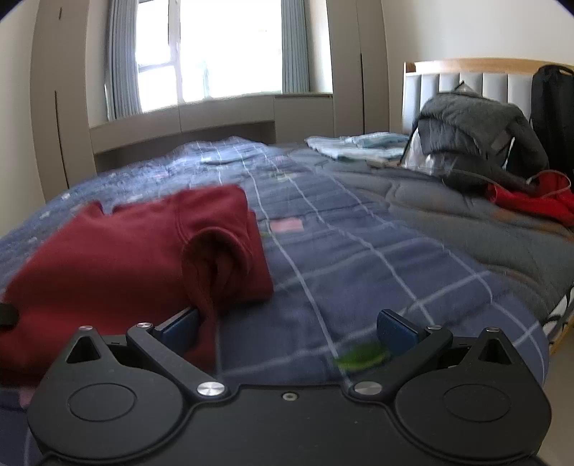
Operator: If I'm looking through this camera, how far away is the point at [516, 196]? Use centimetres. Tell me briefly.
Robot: The point at [516, 196] has a depth from the camera of 41.2 centimetres.
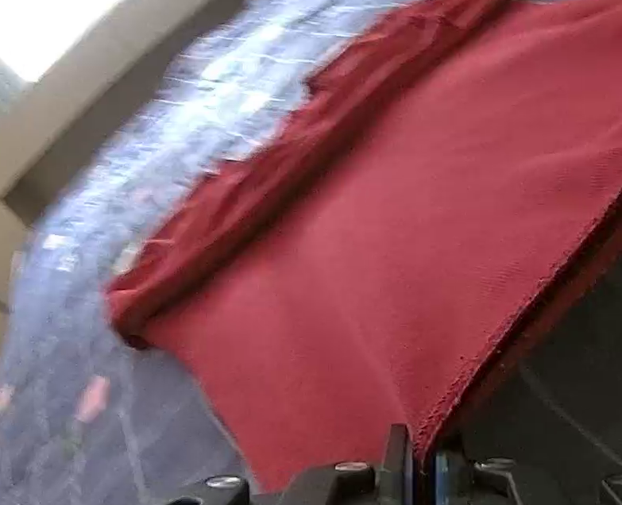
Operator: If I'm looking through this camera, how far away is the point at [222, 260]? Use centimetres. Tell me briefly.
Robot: The point at [222, 260] has a depth from the camera of 39.7 centimetres.
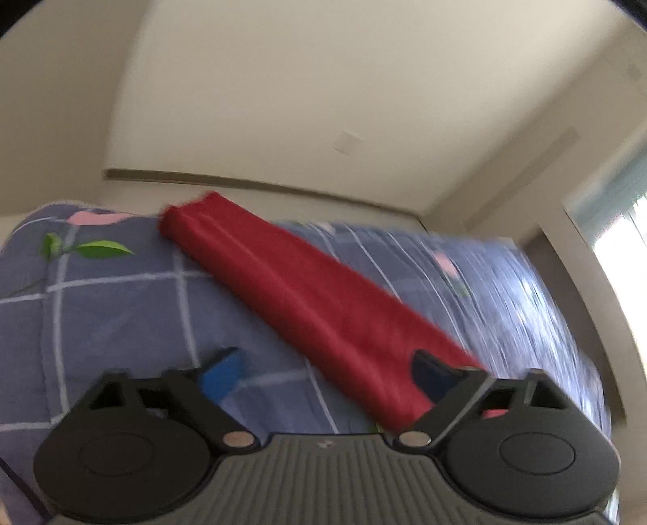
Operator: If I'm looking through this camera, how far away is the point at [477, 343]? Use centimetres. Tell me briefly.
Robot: The point at [477, 343] has a depth from the camera of 34.1 centimetres.
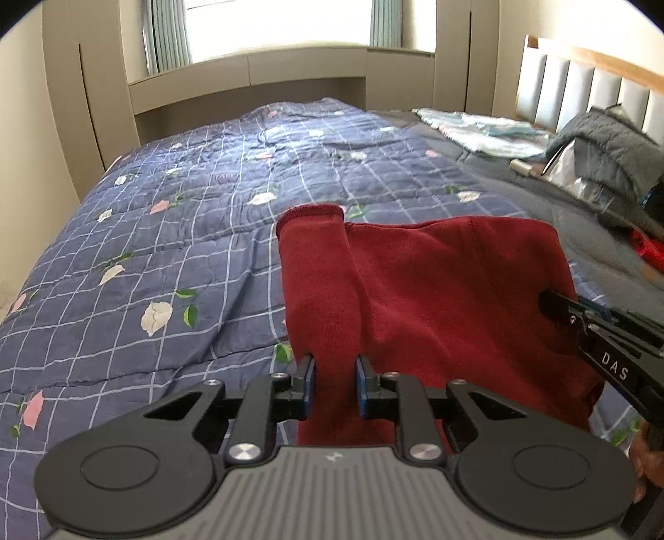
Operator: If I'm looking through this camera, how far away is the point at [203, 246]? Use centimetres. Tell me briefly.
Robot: The point at [203, 246] has a depth from the camera of 42.3 centimetres.
